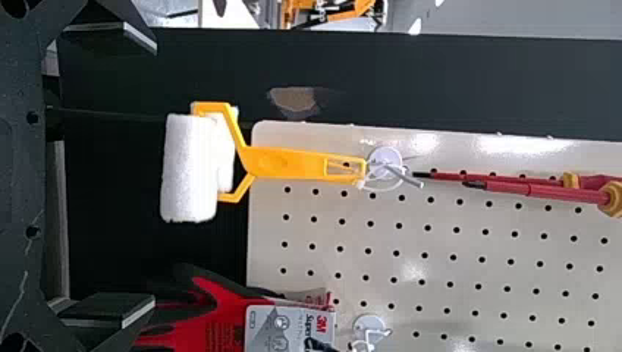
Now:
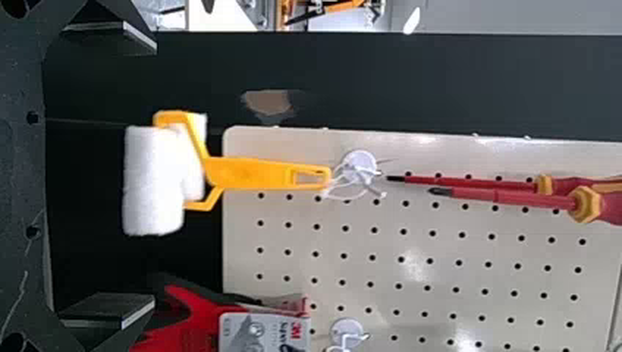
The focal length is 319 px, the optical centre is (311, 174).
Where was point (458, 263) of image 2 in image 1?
[481, 260]
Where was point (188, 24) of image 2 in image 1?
[201, 25]
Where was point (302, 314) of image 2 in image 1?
[329, 307]
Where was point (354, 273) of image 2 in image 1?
[377, 268]
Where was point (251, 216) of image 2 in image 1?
[277, 210]
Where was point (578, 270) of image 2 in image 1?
[600, 269]
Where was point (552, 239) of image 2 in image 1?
[574, 238]
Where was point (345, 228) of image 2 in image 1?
[370, 223]
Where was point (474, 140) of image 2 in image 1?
[497, 138]
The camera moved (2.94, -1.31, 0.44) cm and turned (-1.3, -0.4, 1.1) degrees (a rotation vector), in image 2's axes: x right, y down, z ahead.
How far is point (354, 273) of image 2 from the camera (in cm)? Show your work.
Match in image 1: (377, 268)
Lens distortion: small
With the camera's turn undone = (377, 268) rotated by (1.3, 0.4, -1.1) degrees = (381, 259)
Shift in x = 381 - 354 = 27 px
Pixels from centre = 381 - 311 = 70 px
Depth = (focal length × move right - pixels from centre × move ahead) / shift = (319 × 2.94 - 70 × 0.44) / 27 = (937.86 - 30.8) / 27 = 907.06 / 27 = 33.6 cm
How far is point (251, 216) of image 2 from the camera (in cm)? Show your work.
Match in image 1: (277, 210)
Lens distortion: small
With the camera's turn undone = (277, 210) rotated by (1.3, 0.4, -1.1) degrees = (280, 203)
Shift in x = 280 - 251 = 29 px
Pixels from centre = 280 - 311 = -31 px
Depth = (focal length × move right - pixels from centre × move ahead) / shift = (319 × 2.94 - (-31) × 0.44) / 29 = (937.86 - (-13.64)) / 29 = 951.5 / 29 = 32.8 cm
